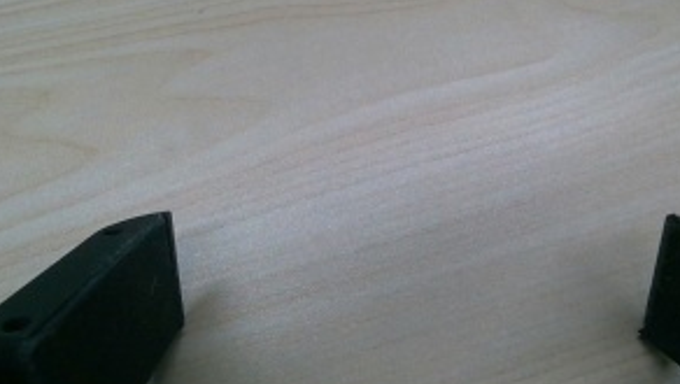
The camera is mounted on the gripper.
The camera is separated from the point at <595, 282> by 4.0 in.
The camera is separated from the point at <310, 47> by 5.4 in.
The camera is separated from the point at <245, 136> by 4.9 in.
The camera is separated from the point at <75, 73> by 5.5 in.
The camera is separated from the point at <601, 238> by 4.2 in.
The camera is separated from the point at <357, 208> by 4.5 in.
